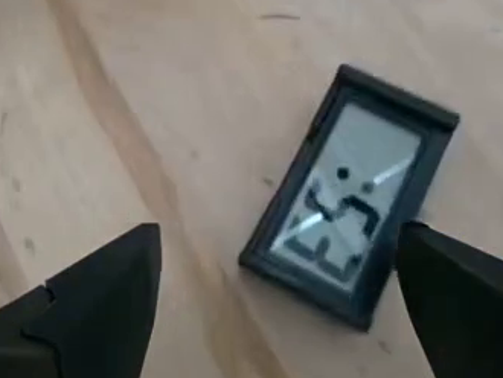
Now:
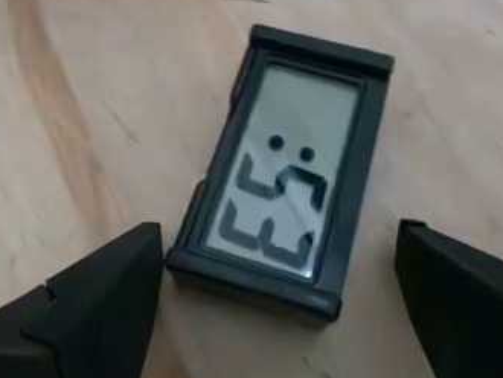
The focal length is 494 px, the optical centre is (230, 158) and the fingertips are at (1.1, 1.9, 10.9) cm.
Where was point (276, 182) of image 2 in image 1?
[338, 206]
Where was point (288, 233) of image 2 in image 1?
[340, 253]
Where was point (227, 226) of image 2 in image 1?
[292, 237]
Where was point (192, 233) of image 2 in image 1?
[262, 240]
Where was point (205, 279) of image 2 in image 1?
[269, 278]
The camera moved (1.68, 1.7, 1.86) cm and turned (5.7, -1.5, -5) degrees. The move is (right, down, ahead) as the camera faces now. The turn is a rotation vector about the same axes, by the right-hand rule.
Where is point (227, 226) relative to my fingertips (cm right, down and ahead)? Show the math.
Same point in image 1: (292, 237)
Lens distortion: small
With the camera's turn undone = (292, 237) rotated by (-5.7, 1.5, 5) degrees = (297, 295)
Parallax in x = 297 − 227 = 70 px
Pixels from centre = 297 − 230 = 67 px
Depth = (focal length × move right − pixels from centre × move ahead) / parallax = (494 × 1.68 − 67 × 1.86) / 70 = (829.92 − 124.62) / 70 = 705.3 / 70 = 10.1 cm
Right of the camera = (x − centre x) × depth / focal length = (227 − 230) × 10.1 / 494 = -0.1 cm
Down from the camera = (y − centre y) × depth / focal length = (226 − 158) × 10.1 / 494 = 1.4 cm
Offset = (right, down, depth) − fingertips = (-0.1, 1.4, 10.1) − (1.1, 1.9, 10.9) = (-1.2, -0.5, -0.8) cm
Between the fingers? yes
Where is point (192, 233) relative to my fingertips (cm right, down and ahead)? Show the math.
Same point in image 1: (262, 240)
Lens distortion: small
With the camera's turn undone = (262, 240) rotated by (-5.7, 1.5, 5) degrees = (266, 295)
Parallax in x = 266 − 192 = 74 px
Pixels from centre = 266 − 230 = 36 px
Depth = (focal length × move right − pixels from centre × move ahead) / parallax = (494 × 1.68 − 36 × 1.86) / 74 = (829.92 − 66.96) / 74 = 762.96 / 74 = 10.3 cm
Right of the camera = (x − centre x) × depth / focal length = (192 − 230) × 10.3 / 494 = -0.8 cm
Down from the camera = (y − centre y) × depth / focal length = (233 − 158) × 10.3 / 494 = 1.6 cm
Offset = (right, down, depth) − fingertips = (-0.8, 1.6, 10.3) − (1.1, 1.9, 10.9) = (-1.9, -0.3, -0.6) cm
Between the fingers? yes
